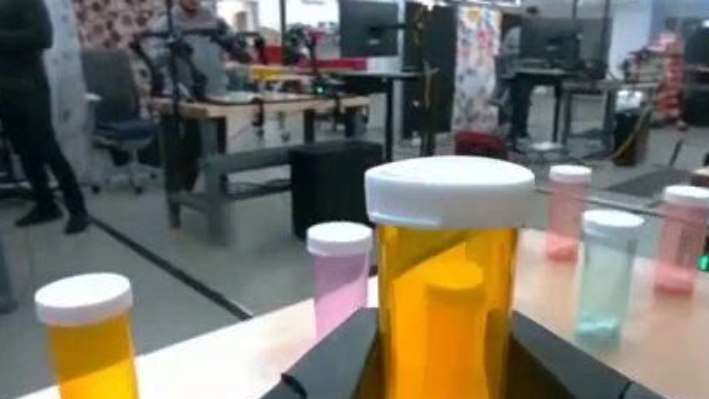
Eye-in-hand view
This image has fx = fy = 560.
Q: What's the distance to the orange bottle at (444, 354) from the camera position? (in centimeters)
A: 8.6 cm
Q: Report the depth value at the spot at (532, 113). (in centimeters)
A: 534.2 cm
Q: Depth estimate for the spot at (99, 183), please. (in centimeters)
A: 417.1 cm
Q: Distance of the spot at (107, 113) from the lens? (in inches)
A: 153.9 in
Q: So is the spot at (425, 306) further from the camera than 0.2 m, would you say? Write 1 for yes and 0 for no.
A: 0
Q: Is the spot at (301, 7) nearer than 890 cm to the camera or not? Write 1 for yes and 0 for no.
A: 1
